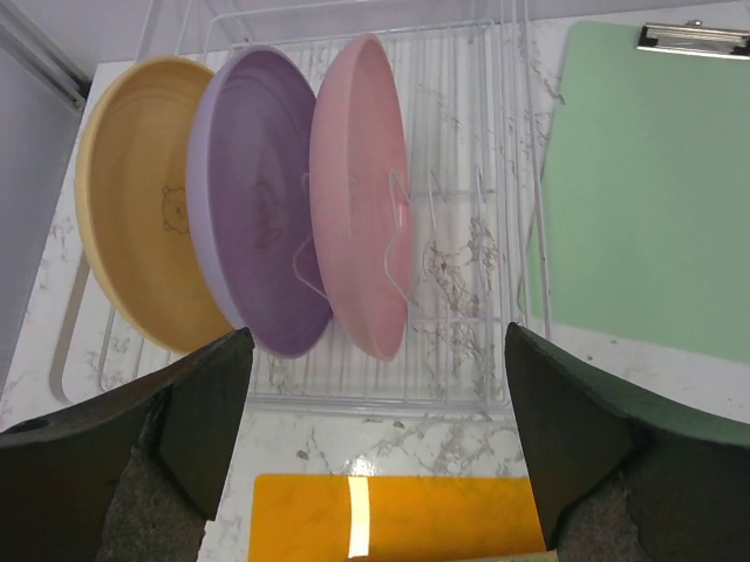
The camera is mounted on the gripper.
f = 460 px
### Comparing the pink plate near x=349, y=201 with the purple plate near x=249, y=157, which one lies closer to the fingertips of the gripper?
The pink plate

### which object is closer to the fingertips, the green clipboard near x=647, y=176 or the racked orange plate near x=131, y=213? just the name please.
The racked orange plate

